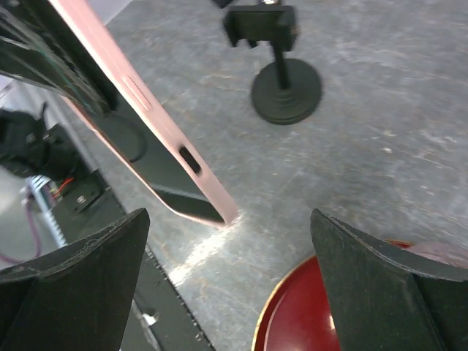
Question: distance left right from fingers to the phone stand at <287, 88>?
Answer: 8.6 centimeters right

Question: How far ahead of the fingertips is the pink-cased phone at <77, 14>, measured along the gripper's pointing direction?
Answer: 3.6 centimeters

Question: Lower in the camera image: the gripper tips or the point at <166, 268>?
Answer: the point at <166, 268>

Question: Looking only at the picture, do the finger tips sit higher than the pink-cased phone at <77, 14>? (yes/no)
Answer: no

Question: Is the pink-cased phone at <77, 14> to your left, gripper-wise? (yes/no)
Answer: yes

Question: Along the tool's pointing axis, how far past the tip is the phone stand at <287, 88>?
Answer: 30.0 centimeters

